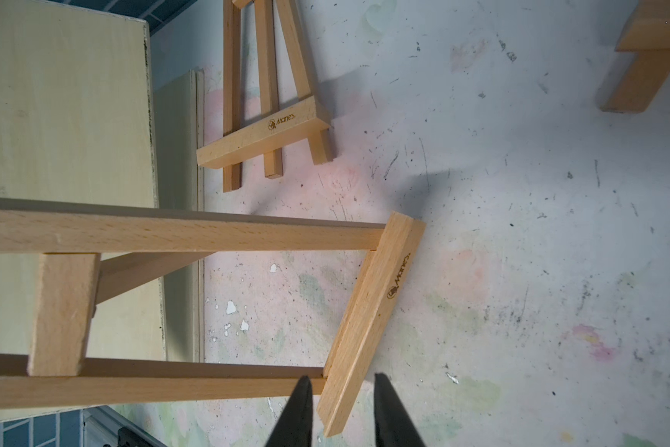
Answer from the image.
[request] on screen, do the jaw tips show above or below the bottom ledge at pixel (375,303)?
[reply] below
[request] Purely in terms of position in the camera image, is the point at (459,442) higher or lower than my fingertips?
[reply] lower
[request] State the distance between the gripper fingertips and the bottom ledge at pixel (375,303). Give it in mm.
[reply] 117 mm
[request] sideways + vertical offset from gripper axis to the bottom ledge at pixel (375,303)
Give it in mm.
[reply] right by 30 mm; down by 49 mm
